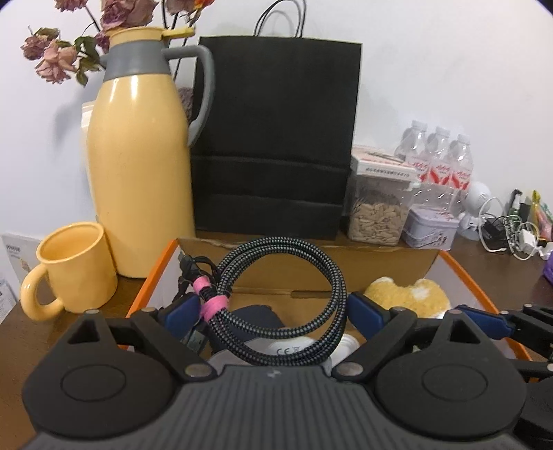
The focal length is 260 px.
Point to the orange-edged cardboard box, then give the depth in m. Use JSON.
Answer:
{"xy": [311, 276], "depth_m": 0.296}

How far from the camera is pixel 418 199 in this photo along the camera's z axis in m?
0.469

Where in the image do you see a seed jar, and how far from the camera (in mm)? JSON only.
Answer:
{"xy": [377, 211], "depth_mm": 404}

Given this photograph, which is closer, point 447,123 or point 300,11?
point 300,11

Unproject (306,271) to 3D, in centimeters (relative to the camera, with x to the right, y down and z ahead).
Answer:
(3.6, 4.6, 29.3)

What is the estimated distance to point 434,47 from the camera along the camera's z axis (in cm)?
36.3

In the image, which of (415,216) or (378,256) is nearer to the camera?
(378,256)

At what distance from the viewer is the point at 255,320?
0.758ft

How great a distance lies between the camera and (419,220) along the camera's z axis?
1.351 ft

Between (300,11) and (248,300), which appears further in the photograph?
(300,11)

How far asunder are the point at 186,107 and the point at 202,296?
1.141 feet

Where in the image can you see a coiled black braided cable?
[277,301]

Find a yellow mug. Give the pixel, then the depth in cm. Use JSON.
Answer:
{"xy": [69, 270], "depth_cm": 20.9}

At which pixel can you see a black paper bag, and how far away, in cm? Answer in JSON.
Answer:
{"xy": [277, 138], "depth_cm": 37.8}

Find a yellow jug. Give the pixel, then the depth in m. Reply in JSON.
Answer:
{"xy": [138, 156], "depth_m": 0.246}

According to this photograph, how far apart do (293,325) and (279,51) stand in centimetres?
37.3

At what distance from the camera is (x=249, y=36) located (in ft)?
1.026

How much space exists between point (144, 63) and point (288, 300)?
1.066 feet

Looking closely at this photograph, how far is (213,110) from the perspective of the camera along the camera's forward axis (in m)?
0.363

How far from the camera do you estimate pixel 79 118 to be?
448 mm

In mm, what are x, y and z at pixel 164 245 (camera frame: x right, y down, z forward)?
(-138, 18, 302)

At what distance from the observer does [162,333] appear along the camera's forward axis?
0.077 metres

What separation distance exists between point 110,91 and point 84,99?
1.223 feet
